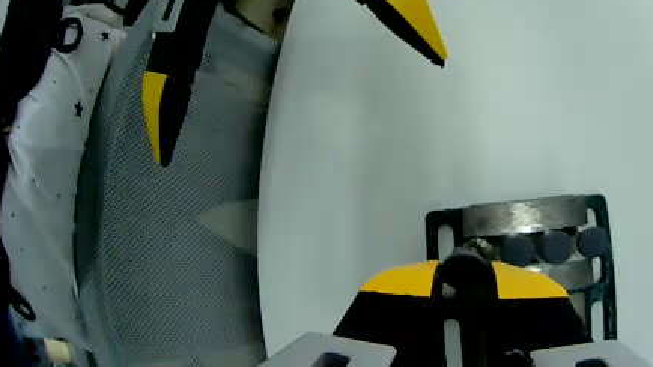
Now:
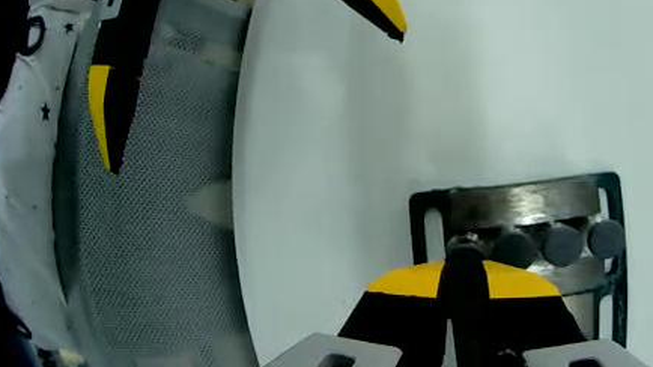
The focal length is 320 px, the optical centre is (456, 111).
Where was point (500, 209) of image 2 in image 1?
[505, 220]
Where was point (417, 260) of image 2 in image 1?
hidden
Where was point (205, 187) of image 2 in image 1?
[228, 198]
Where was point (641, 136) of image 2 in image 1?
[626, 163]
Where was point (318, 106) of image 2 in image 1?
[343, 131]
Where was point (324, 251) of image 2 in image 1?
[343, 260]
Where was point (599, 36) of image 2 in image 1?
[591, 78]
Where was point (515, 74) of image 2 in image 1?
[517, 110]
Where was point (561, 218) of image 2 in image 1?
[556, 227]
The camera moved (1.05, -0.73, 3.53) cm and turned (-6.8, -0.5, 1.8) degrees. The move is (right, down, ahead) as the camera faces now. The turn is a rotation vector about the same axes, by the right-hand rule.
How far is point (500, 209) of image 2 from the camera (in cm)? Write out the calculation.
Match in image 1: (505, 220)
Lens distortion: small
Corrected for the turn = (505, 220) rotated by (6.8, 0.5, -1.8) degrees = (509, 178)
Shift in y = 178 - 209 = -31 px
Pixels from centre = 178 - 111 = 67 px
Depth = (focal length * move down - pixels from centre * move ahead) / shift = (320 * (-0.73) - 67 * 3.53) / (-31) = (-233.6 - 236.51) / (-31) = -470.11 / (-31) = 15.2 cm
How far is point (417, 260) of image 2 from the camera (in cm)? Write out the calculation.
Match in image 1: hidden, so can't triangulate
Estimated depth: about 18.8 cm
